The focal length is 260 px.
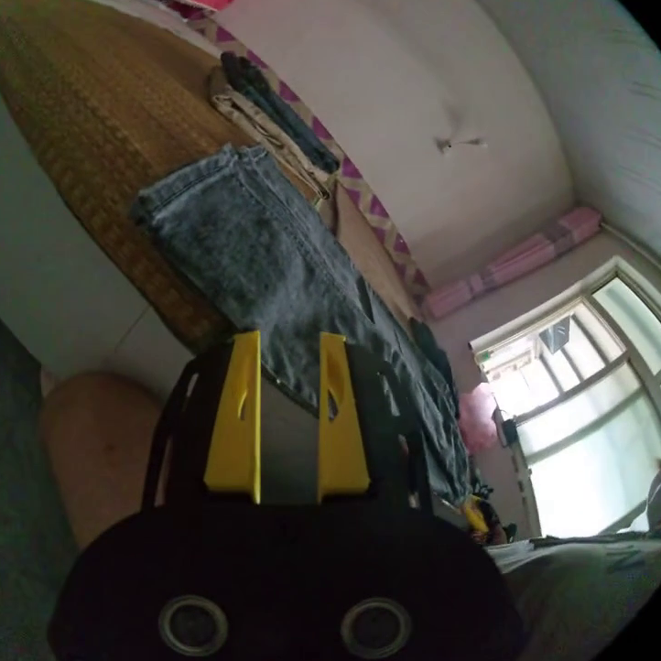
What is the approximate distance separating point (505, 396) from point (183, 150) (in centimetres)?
309.3

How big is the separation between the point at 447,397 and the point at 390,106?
2.786 meters

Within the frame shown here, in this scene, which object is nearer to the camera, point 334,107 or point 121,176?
point 121,176

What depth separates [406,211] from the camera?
2.841 meters

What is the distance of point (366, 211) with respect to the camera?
2846mm

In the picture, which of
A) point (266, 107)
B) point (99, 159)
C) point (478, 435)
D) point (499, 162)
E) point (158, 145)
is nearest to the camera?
point (99, 159)

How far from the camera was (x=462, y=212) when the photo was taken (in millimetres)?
2801

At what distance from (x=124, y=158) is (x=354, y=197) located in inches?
113.33

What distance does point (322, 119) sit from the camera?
7.192ft

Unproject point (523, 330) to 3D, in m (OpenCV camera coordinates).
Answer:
(2.202, 0.003, 2.527)

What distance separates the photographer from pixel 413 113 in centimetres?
212.1

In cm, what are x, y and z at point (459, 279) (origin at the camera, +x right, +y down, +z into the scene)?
(170.3, -65.5, 318.5)

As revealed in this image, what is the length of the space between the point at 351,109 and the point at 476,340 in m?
2.830

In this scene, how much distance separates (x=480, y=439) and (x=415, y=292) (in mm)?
2175

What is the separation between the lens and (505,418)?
2213 millimetres

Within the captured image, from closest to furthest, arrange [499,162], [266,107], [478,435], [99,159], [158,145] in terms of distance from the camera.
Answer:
[99,159], [158,145], [266,107], [478,435], [499,162]

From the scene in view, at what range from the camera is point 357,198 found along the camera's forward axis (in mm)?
2750

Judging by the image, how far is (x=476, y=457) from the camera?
1951 mm

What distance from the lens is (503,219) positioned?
2788 mm

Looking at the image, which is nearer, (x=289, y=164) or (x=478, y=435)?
(x=289, y=164)

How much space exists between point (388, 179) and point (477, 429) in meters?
2.614

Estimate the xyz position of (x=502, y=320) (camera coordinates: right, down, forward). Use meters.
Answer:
(1.982, -0.109, 2.655)
